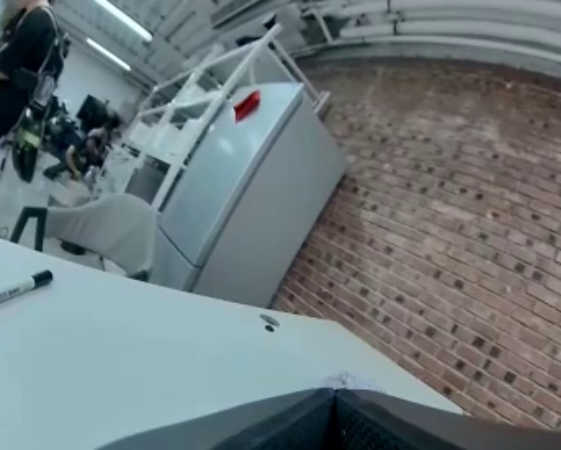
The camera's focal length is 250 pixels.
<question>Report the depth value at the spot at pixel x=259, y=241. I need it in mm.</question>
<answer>1165 mm.</answer>
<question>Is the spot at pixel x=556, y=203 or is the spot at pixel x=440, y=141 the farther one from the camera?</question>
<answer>The spot at pixel x=440, y=141.</answer>
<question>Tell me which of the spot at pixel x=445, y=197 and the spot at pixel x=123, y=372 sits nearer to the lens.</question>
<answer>The spot at pixel x=123, y=372.</answer>
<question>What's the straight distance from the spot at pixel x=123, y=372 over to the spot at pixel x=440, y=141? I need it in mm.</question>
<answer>1518 mm.</answer>
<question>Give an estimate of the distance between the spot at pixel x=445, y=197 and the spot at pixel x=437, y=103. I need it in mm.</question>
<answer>661 mm.</answer>
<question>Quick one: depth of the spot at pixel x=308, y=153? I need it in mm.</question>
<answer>1168 mm.</answer>
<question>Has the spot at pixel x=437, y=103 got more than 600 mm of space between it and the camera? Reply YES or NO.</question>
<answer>YES.</answer>
